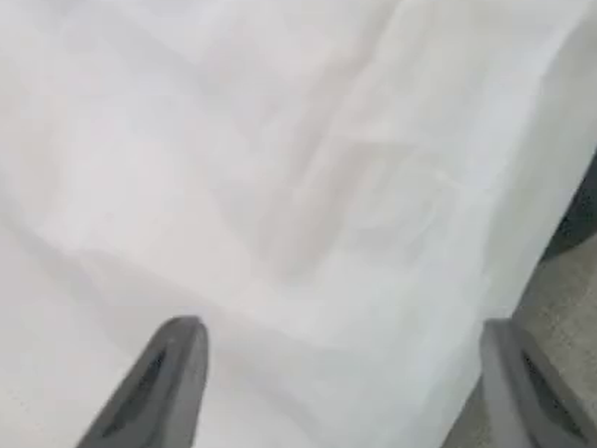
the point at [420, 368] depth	15.2 centimeters
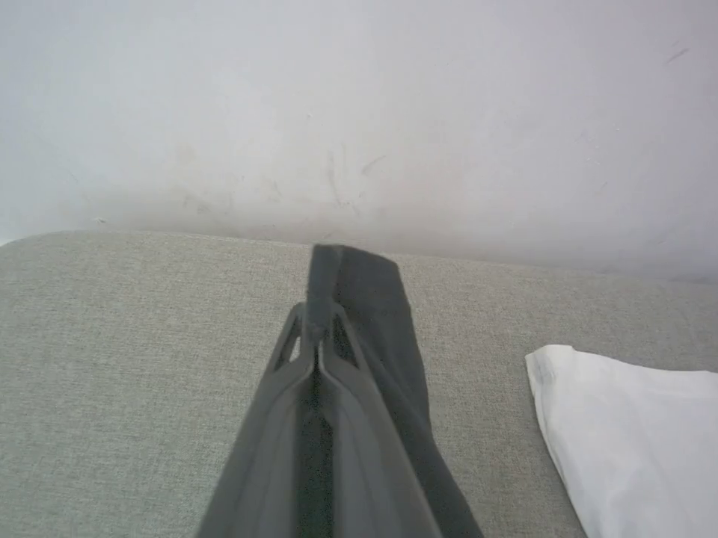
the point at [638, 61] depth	26.0 centimeters
